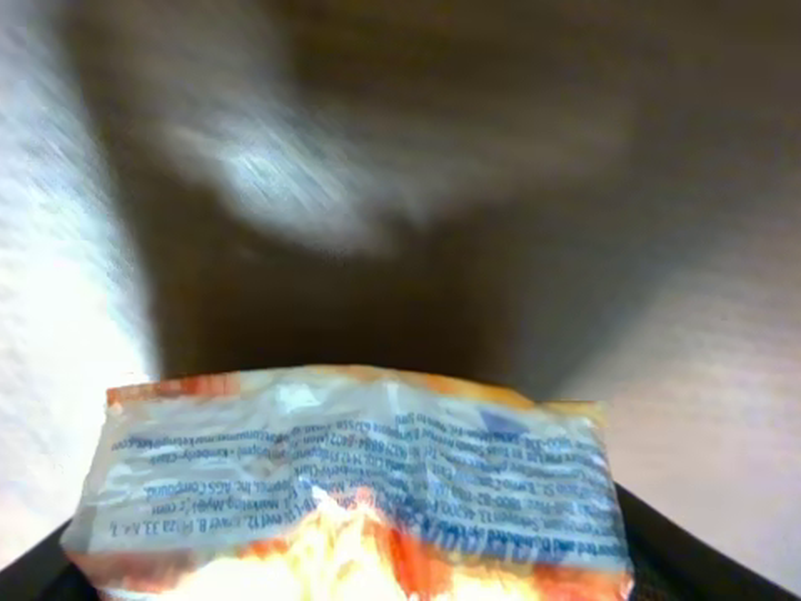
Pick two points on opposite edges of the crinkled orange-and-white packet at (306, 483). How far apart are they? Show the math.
Real span ≈ 6.6 cm
Opposite edges: (85, 483), (613, 483)
Span in pixels = 613 - 85 = 528 px
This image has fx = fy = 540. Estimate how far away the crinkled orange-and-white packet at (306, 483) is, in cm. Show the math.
Distance from the camera = focal length · real span / span in pixels = 540 · 6.6 / 528 = 6.8 cm
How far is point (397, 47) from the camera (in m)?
0.06
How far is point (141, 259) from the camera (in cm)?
7.9
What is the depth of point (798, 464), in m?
0.13
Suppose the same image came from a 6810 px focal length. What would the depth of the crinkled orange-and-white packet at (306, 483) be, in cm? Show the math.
Distance from the camera = focal length · real span / span in pixels = 6810 · 6.6 / 528 = 85.1 cm
